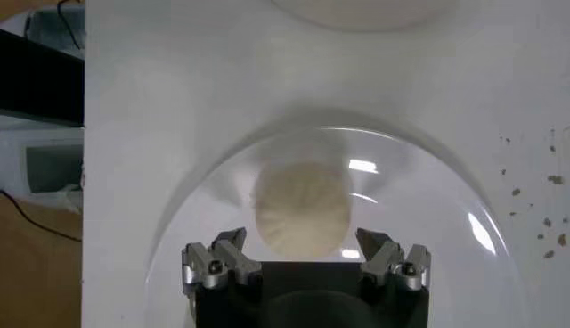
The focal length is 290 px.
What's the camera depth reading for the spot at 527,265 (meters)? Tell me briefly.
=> Depth: 0.274 metres.
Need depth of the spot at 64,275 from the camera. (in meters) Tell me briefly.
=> Maybe 0.949 metres.
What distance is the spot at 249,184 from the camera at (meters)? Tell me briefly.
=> It's about 0.256 metres away.
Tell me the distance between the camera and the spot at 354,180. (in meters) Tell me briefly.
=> Estimated at 0.263 metres.
